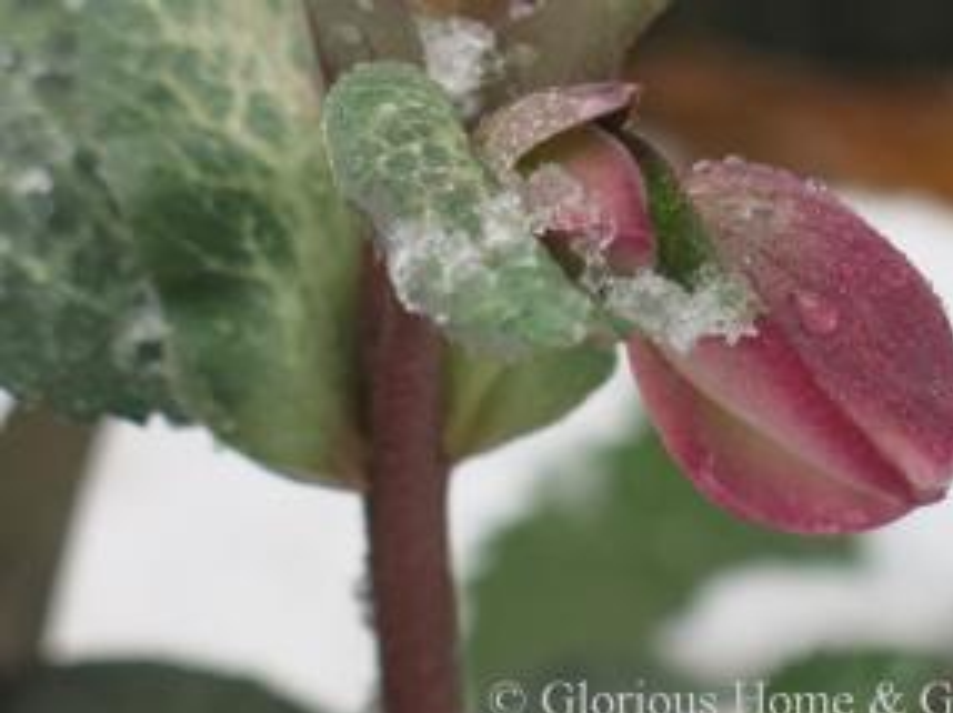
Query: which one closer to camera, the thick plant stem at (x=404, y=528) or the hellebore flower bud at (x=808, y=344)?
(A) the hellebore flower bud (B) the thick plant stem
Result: A
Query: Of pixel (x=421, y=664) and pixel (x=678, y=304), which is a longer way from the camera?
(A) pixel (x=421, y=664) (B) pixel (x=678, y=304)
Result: A
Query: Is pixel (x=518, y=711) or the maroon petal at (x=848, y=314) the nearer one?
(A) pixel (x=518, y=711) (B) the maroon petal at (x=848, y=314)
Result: B
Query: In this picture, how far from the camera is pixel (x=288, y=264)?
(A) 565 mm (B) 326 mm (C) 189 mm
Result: B
